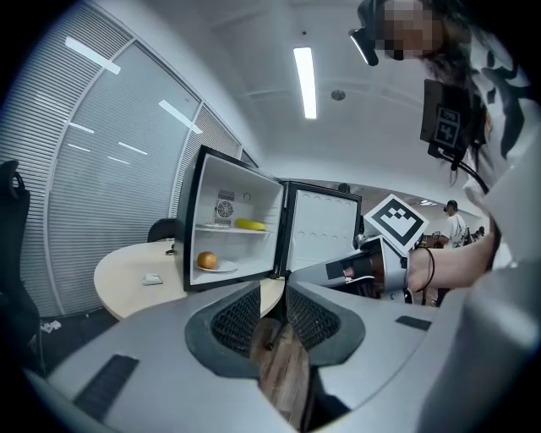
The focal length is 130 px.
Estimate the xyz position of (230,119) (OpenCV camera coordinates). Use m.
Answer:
(-0.694, -1.637, 1.783)

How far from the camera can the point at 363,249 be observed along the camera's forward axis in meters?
0.124

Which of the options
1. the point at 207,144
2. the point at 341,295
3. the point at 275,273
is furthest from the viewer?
the point at 207,144

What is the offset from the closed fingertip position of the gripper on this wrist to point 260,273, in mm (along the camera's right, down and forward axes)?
(-56, 198, 425)

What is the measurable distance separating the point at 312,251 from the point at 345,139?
10.104 feet

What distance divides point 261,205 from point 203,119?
1562mm

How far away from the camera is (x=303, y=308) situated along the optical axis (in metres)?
0.082

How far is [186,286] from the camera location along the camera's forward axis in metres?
0.321

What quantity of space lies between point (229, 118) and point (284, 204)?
211.0 centimetres

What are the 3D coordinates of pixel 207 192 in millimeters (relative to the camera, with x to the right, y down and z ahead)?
(-293, -112, 542)

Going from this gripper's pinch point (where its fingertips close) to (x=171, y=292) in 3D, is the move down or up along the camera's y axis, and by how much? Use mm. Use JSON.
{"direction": "down", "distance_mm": 196}

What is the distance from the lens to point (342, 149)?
2.487m

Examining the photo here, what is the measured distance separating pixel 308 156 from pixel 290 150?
47.2cm

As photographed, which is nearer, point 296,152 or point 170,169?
point 170,169

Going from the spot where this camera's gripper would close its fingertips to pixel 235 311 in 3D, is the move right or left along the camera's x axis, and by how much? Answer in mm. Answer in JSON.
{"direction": "left", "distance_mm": 33}

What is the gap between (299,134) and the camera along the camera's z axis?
278.1cm

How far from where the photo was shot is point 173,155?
1051 mm

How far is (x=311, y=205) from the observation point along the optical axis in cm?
58.2

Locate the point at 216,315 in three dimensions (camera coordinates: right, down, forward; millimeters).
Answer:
(-31, 55, 57)

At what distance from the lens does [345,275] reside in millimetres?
129

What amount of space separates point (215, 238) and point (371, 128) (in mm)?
3719

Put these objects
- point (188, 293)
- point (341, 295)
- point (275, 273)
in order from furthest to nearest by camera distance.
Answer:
point (275, 273)
point (188, 293)
point (341, 295)

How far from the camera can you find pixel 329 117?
2.288 m

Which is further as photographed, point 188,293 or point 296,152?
point 296,152

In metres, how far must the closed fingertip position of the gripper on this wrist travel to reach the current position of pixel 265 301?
0.370

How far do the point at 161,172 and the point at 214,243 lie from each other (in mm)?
1048

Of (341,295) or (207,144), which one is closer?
(341,295)
